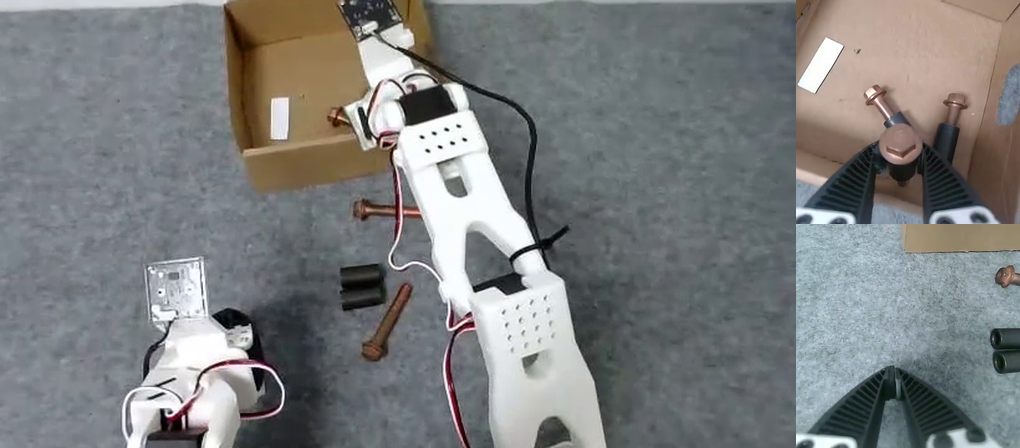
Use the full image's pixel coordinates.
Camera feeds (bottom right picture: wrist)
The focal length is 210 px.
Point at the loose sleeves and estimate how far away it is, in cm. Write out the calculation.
Pixel: (1015, 339)
Edges: (1014, 328), (1015, 349)
Size in pixels = sqrt((1015 - 1014)^2 + (349 - 328)^2) = 21 px
True size: about 1.7 cm
Depth = focal length * true size / size in pixels = 210 * 1.7 / 21 = 17.0 cm
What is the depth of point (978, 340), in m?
0.187
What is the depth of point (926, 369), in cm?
17.3
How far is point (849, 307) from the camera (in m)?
0.187
